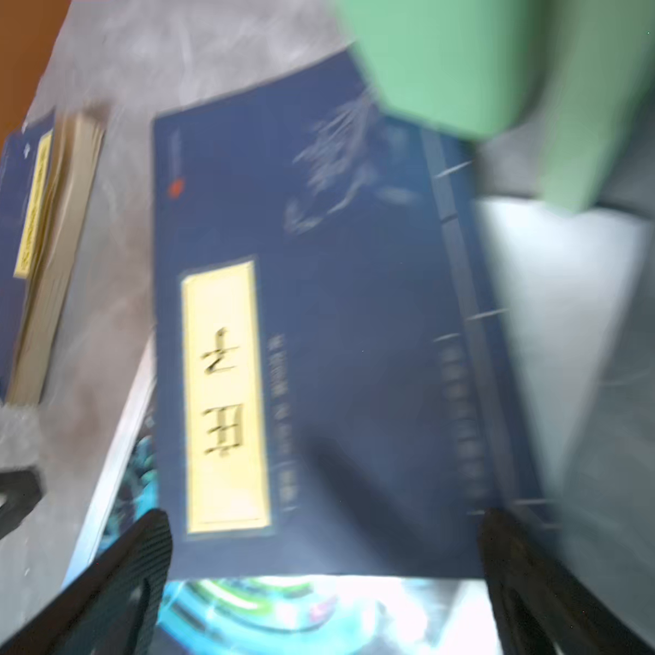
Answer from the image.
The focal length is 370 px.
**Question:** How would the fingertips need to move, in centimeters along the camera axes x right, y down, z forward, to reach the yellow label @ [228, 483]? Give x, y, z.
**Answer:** (-3.3, 0.6, 3.9)

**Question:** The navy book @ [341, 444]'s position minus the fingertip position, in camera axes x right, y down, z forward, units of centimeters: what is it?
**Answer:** (0.7, -1.1, 2.9)

